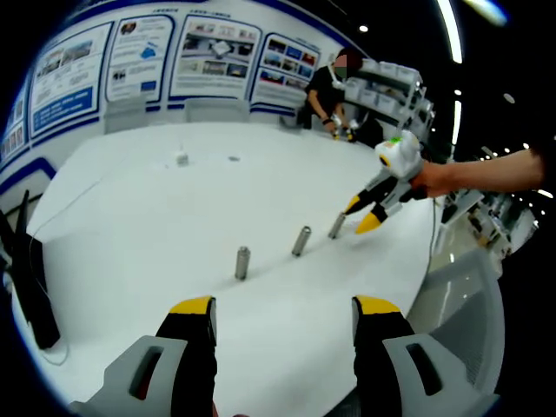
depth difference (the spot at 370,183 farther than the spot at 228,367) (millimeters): 201
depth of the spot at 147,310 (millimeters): 158
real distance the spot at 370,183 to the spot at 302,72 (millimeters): 2644
